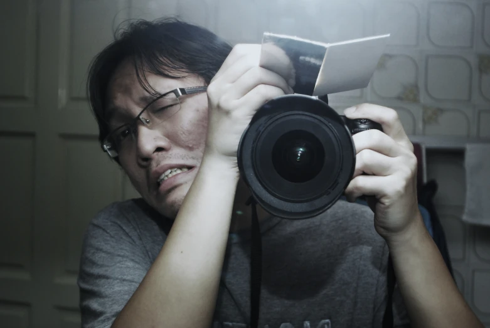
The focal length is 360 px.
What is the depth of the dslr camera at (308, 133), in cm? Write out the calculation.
Endpoints: (299, 37), (299, 219)
True size ≈ 21.1 cm
Size in the image = 219 - 37 = 182 px
Depth = focal length * true size / size in the image = 360 * 21.1 / 182 = 41.7 cm
